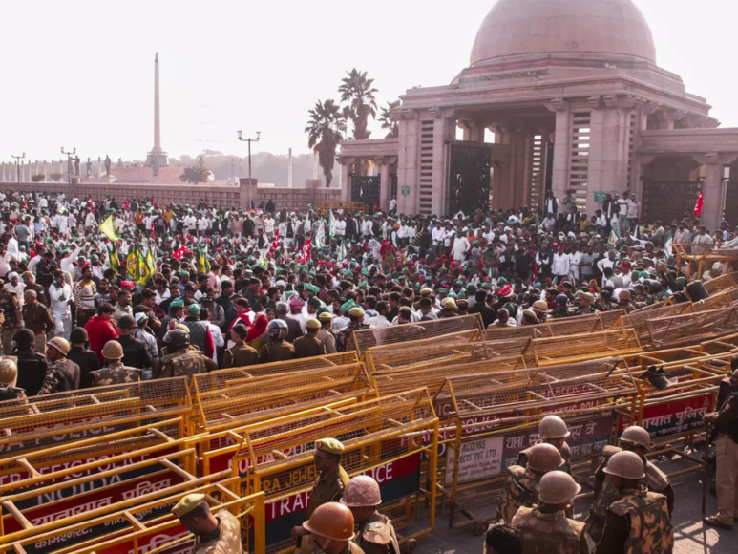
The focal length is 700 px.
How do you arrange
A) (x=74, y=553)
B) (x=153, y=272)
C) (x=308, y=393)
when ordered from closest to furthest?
1. (x=74, y=553)
2. (x=308, y=393)
3. (x=153, y=272)

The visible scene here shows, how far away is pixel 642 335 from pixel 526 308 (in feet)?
6.59

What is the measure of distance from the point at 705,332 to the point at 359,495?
757cm

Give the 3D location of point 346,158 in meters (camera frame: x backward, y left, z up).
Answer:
(-35.27, 1.16, 6.01)

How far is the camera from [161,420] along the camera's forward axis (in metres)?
6.14

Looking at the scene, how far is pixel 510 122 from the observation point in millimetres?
31955

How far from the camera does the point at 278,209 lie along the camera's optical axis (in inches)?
1481

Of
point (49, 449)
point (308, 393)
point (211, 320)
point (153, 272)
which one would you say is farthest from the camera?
point (153, 272)

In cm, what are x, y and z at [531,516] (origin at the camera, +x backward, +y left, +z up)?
(-424, -98, -145)

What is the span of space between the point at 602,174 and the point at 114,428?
2134 cm

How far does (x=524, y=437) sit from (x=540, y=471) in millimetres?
1981

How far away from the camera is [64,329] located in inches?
472

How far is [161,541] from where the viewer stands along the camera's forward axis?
477 cm

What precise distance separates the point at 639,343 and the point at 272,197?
30617mm

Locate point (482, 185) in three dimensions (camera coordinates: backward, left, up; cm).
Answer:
(-2991, -485, 390)

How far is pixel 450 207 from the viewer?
2864cm

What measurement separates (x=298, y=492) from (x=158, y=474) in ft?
3.62

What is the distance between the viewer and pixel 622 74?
2352cm

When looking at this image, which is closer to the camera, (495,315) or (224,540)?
(224,540)

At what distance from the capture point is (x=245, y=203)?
1461 inches

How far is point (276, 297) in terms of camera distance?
38.4 ft

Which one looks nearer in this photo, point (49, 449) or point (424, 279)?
point (49, 449)

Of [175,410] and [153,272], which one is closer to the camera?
[175,410]
